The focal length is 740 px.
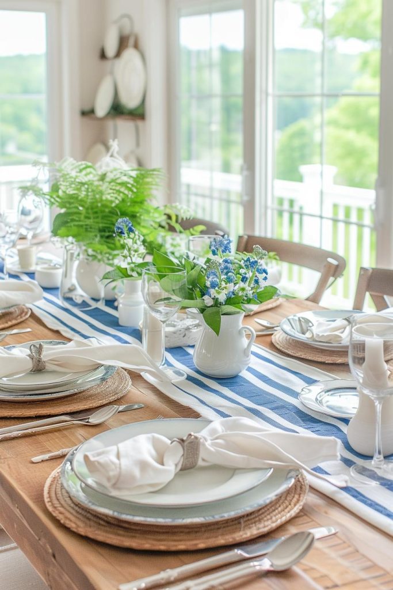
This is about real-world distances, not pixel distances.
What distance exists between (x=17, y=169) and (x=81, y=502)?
4.29 meters

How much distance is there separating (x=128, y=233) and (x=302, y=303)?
0.56 m

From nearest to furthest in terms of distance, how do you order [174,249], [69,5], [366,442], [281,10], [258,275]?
[366,442]
[258,275]
[174,249]
[281,10]
[69,5]

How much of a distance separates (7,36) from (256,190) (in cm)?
196

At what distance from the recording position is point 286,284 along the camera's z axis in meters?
4.04

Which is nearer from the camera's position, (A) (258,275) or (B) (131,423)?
(B) (131,423)

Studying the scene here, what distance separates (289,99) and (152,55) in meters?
1.01

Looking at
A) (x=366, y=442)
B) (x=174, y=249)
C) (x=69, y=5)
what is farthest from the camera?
(x=69, y=5)

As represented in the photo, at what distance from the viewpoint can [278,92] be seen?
3.62 m

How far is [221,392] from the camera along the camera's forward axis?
1.28 metres

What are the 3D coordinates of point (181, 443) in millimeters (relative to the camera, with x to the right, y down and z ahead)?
(-18, 180, 897)

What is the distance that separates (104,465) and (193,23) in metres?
3.60

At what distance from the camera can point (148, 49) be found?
4.18 meters

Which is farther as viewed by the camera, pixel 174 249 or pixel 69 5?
pixel 69 5

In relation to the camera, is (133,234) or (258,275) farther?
(133,234)

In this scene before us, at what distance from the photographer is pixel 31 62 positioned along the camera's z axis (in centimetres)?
464

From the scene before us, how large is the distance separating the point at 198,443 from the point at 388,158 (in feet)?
7.35

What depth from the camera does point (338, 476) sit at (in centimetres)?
96

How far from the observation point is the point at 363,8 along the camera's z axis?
10.0 feet

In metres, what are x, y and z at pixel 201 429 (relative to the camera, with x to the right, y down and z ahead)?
(0.01, 0.19, 1.03)

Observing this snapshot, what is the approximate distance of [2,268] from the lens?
89.1 inches

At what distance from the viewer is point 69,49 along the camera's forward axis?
14.7 ft

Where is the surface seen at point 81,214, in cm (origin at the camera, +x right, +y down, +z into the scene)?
(-29, -20, 186)
